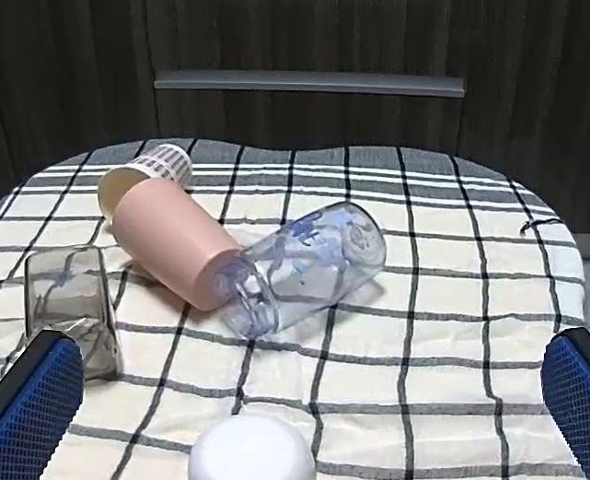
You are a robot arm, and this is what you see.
Distance from the surface at (71, 127) to the surface at (318, 266) (cm)? Answer in JSON. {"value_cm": 91.4}
What's the depth of the surface at (225, 94) in this frame (cm)? Answer in JSON. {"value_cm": 105.0}
What's the depth of the surface at (71, 127) in this frame (cm)? Answer in JSON. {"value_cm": 113.0}
The surface at (318, 266) is how far from the camera (cm)? Answer in JSON. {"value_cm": 40.4}
Compute the depth of the surface at (157, 446) in camera coordinates. Measure in cm. Answer in JSON. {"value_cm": 34.1}
What's the distance to the surface at (520, 65) from the camera position (cm)? Answer in JSON. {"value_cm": 95.5}
Which object lies further away from the lens, the surface at (387, 100) or the surface at (541, 307)? Answer in JSON. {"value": "surface at (387, 100)"}
